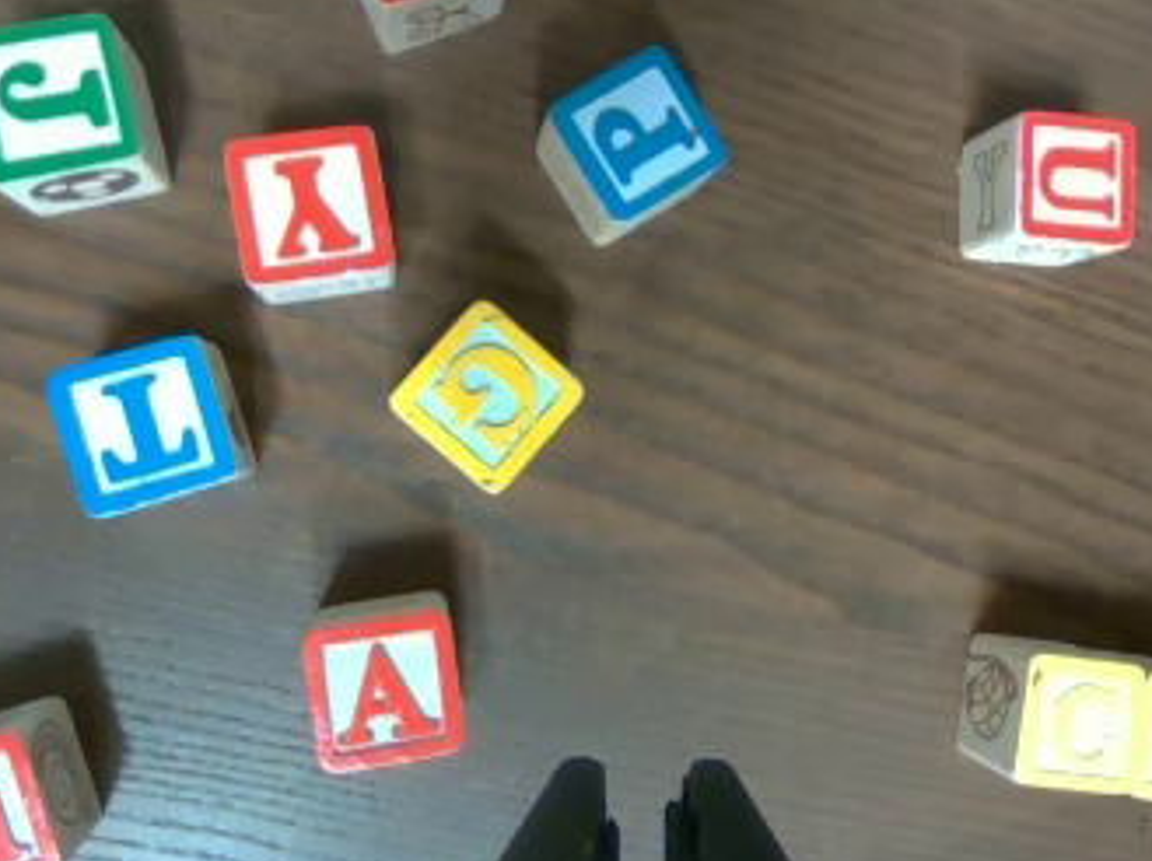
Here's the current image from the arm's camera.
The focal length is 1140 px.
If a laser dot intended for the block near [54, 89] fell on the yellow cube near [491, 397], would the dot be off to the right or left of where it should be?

Right.

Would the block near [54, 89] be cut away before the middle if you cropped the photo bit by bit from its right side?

No.

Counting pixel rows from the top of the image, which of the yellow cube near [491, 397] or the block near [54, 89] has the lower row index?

The block.

